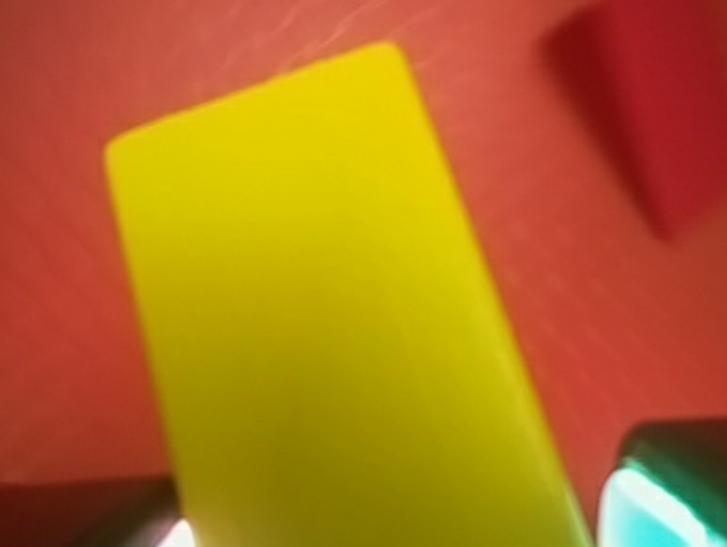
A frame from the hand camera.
### How far does pixel (637, 344) lie from the point of view of this shot? (in cm) Answer in JSON.
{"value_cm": 14.9}

### Say how far pixel (701, 212) is from pixel (571, 387). (in cm) Answer in JSON.
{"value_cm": 5.4}

### What's the distance to pixel (545, 121) from the camera position? (in cm) Answer in JSON.
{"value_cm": 14.1}

### Estimate depth: pixel (571, 387). (in cm) Answer in JSON.
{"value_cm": 14.8}

### Is pixel (138, 425) in excess of 30 centimetres from the lens? Answer in JSON.
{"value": false}

### Determine the distance from pixel (658, 297) to pixel (138, 425). (in cm) Answer in JSON.
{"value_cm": 12.7}

